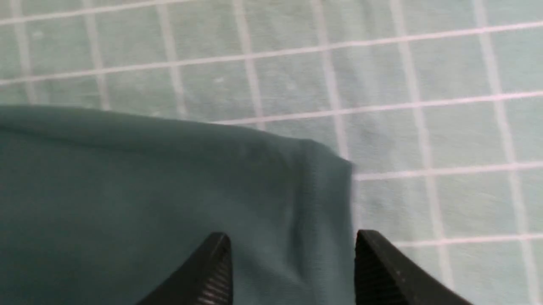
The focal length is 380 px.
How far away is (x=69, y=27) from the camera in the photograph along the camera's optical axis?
0.774 feet

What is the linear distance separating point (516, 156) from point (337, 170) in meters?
0.102

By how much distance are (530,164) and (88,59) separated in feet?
0.881

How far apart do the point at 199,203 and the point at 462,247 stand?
0.513 feet

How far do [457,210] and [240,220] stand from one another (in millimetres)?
127

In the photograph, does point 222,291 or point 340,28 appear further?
point 340,28

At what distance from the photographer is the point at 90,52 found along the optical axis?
23.6cm

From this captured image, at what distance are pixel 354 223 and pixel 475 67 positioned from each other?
4.50 inches

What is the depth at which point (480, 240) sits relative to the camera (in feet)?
0.733

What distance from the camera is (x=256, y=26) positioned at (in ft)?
0.755

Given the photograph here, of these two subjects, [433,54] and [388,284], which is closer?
[388,284]

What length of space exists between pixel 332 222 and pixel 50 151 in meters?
0.177

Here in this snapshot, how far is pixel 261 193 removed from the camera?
0.231 metres

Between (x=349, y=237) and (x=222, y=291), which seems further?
(x=349, y=237)

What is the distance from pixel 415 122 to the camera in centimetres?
22.5

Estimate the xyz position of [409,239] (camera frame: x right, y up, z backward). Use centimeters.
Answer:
(7.6, -4.7, -22.6)

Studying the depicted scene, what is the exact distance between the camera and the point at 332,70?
22.8cm

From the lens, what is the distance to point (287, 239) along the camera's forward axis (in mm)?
230

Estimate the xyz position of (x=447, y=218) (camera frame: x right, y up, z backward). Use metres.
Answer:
(0.098, -0.035, -0.224)

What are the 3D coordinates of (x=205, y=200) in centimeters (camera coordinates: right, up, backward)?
(-4.5, -2.5, -23.3)

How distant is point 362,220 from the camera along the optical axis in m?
0.227
